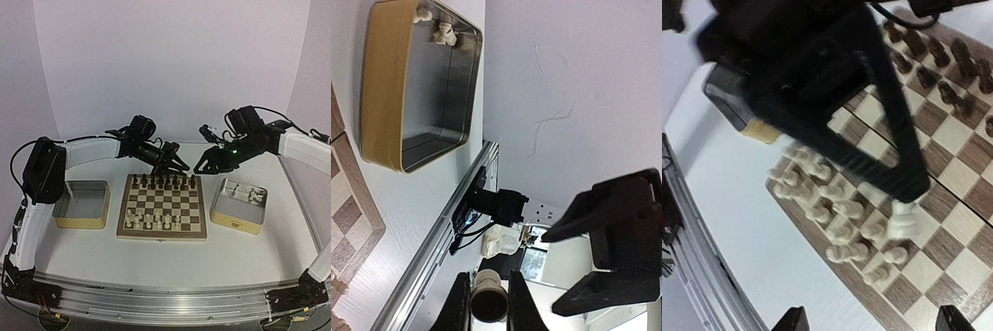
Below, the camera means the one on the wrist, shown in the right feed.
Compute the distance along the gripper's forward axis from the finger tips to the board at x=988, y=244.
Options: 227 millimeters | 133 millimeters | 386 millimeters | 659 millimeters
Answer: 133 millimeters
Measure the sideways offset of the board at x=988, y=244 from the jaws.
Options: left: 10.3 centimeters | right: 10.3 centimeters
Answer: right: 10.3 centimeters
